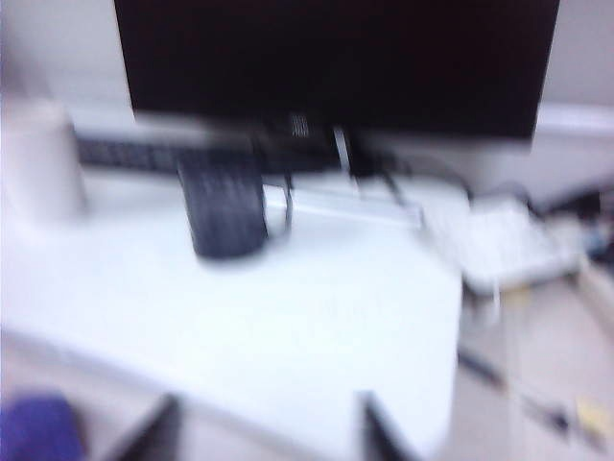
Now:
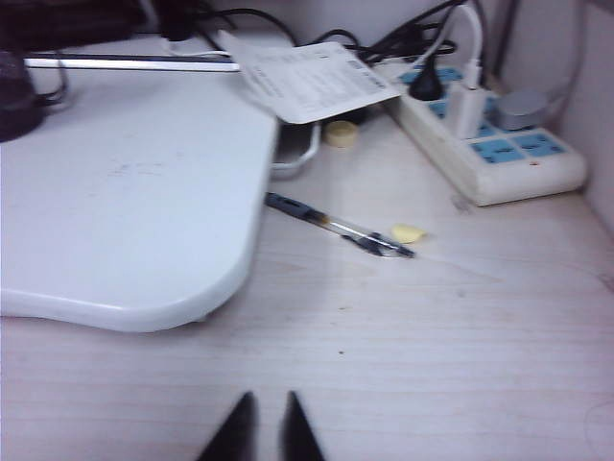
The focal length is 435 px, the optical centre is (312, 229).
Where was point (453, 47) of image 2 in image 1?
out of view
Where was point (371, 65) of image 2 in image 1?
[544, 221]
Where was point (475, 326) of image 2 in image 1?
out of view
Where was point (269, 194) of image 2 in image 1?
hidden
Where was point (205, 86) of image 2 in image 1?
[393, 231]
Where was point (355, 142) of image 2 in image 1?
[529, 301]
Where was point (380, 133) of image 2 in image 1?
[555, 295]
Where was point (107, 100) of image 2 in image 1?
[312, 233]
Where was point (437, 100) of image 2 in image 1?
out of view
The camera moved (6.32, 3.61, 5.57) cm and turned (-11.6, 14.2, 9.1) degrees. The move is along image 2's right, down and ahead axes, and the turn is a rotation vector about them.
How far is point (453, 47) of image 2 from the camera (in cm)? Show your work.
Same point in image 1: out of view, so can't triangulate
Depth by eye ≈ 51.1 cm
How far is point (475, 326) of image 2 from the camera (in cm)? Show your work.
Same point in image 1: out of view, so can't triangulate
Depth by eye ≈ 26.5 cm
